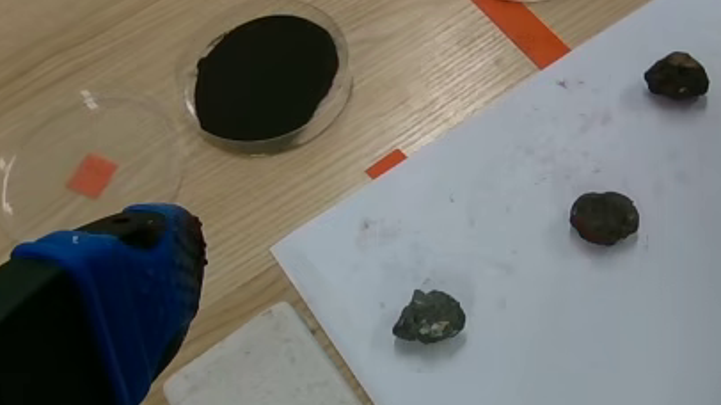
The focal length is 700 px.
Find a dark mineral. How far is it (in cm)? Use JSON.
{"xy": [679, 79], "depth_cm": 32.4}
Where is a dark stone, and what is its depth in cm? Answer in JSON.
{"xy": [434, 318], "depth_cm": 28.0}
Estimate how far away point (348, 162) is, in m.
0.335
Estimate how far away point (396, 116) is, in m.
0.344
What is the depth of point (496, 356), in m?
0.290
